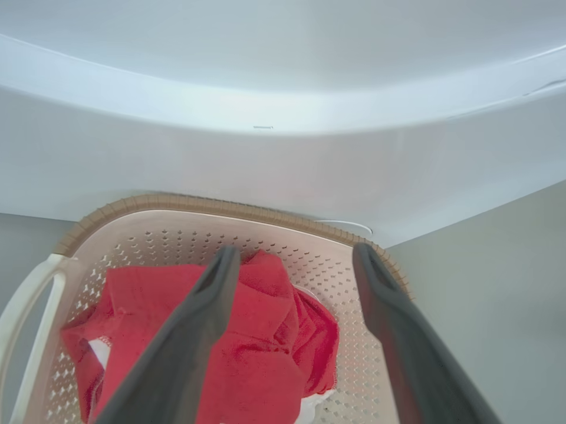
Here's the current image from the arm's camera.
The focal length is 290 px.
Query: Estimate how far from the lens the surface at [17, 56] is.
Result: I'd estimate 14.2 cm.
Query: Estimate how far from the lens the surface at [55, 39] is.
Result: I'd estimate 14.2 cm.
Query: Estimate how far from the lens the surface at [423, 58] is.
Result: I'd estimate 14.1 cm.
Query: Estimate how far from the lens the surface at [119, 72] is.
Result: I'd estimate 15.6 cm.
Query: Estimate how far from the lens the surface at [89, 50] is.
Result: I'd estimate 14.8 cm.
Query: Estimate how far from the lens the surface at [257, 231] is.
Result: I'd estimate 27.5 cm.
